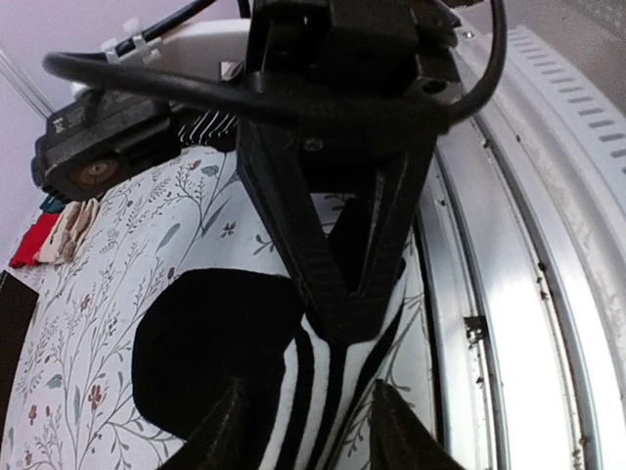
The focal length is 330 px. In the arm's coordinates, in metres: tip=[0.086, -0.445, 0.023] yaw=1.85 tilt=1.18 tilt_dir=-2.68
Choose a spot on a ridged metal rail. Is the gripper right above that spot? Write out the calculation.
Ridged metal rail: at (548, 245)
Spot straight below the gripper: (310, 399)
Offset right in the picture: about 0.091 m
Offset up in the picture: about 0.042 m
Picture right, in the arm's axes = (cos(yaw), sin(yaw)) = (cos(1.85), sin(1.85)) = (-0.276, 0.961)
Picture up, in the arm's axes = (-sin(yaw), cos(yaw)) = (-0.961, -0.276)
Move = offset right * picture right + offset up * picture up = 0.091 * (-0.276, 0.961) + 0.042 * (-0.961, -0.276) = (-0.065, 0.076) m
New position = tip + move = (0.086, -0.445) + (-0.065, 0.076) = (0.021, -0.369) m
Length of the move = sqrt((-0.065)^2 + 0.076^2) = 0.100 m
Lined up (within 0.02 m)? 0.100 >= 0.02, so no
